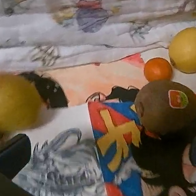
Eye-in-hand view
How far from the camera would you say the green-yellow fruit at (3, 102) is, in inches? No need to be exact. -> about 8 in
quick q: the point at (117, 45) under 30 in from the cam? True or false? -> true
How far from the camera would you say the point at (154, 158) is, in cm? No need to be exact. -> about 23 cm
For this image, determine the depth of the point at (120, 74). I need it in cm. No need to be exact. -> about 30 cm
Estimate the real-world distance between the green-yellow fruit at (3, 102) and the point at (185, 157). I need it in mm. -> about 176 mm
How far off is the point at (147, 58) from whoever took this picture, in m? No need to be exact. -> about 0.32 m
